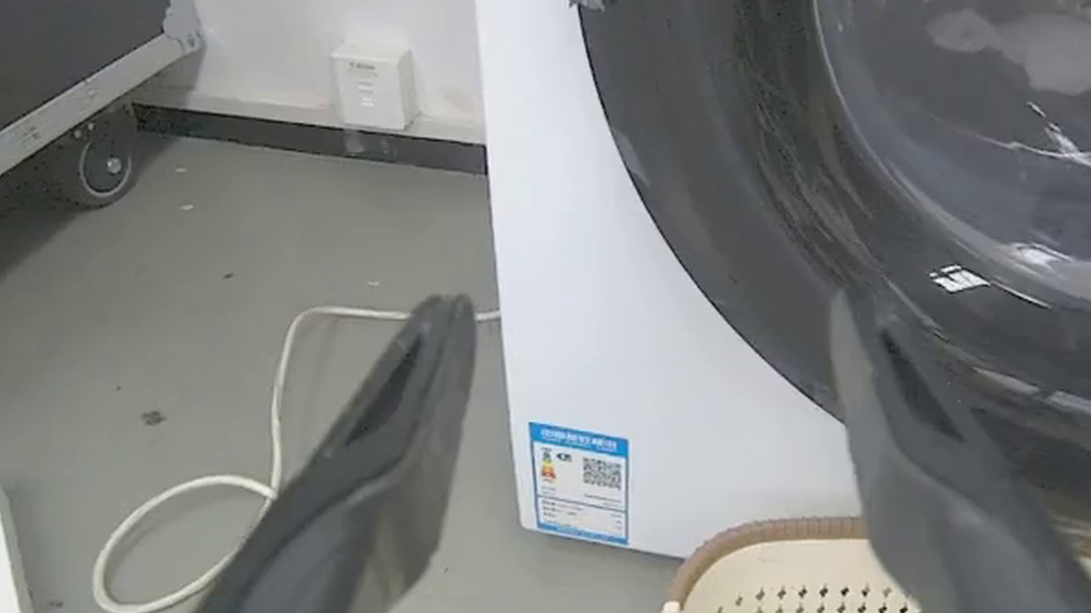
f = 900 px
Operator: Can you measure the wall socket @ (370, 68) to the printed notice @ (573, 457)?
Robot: Close to 69.2cm.
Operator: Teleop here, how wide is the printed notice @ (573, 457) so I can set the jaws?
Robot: Probably around 6.7cm.
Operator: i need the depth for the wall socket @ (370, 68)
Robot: It's 110.7cm away.
